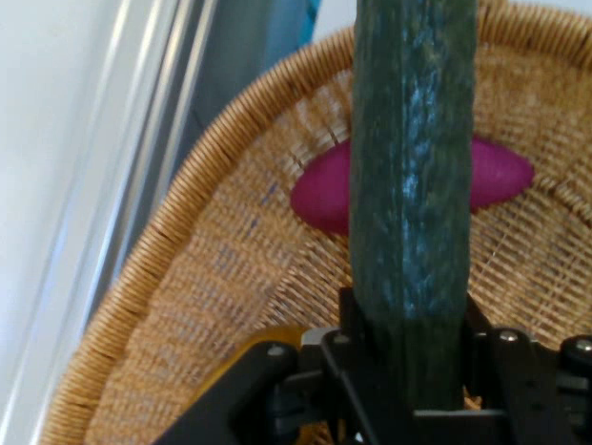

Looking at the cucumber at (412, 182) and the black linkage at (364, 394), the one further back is the cucumber.
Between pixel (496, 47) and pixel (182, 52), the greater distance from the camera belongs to pixel (182, 52).
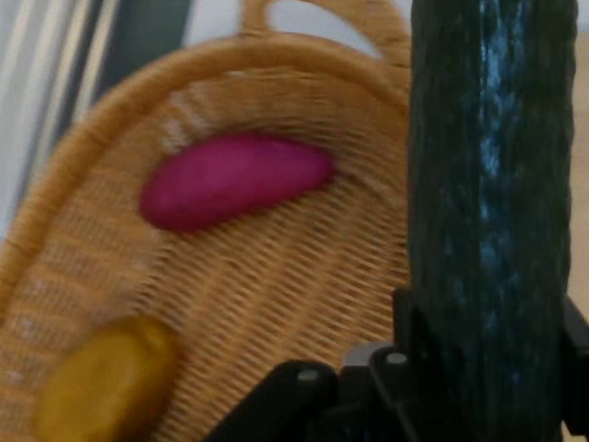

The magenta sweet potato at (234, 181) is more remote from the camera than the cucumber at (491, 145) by 27.5 cm.
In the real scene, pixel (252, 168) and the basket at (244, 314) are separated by 8.3 cm, point to point.
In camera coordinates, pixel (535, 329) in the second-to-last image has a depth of 27.0 cm.
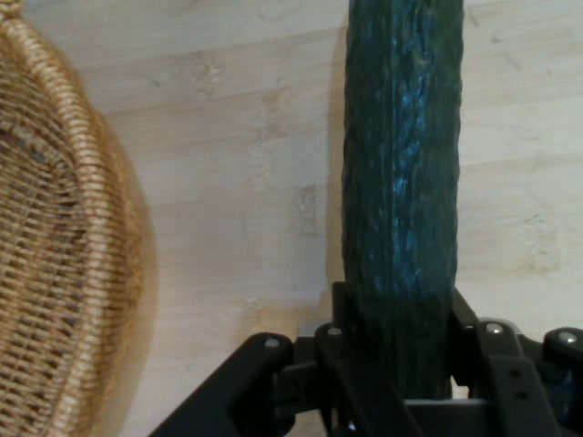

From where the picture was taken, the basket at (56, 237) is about 26.0 cm away.
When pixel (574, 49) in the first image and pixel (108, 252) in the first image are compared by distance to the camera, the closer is pixel (574, 49) in the first image.
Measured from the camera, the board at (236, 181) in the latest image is 25.5 cm away.
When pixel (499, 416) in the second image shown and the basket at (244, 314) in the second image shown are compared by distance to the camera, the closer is pixel (499, 416) in the second image shown.
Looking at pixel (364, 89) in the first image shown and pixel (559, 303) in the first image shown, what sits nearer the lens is pixel (364, 89) in the first image shown.
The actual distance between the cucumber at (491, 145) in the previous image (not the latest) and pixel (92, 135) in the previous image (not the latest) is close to 33.2 cm.
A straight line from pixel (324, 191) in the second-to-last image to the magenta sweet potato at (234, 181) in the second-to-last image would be 5.2 cm long.
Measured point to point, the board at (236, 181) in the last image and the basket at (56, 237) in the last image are 8.9 cm apart.
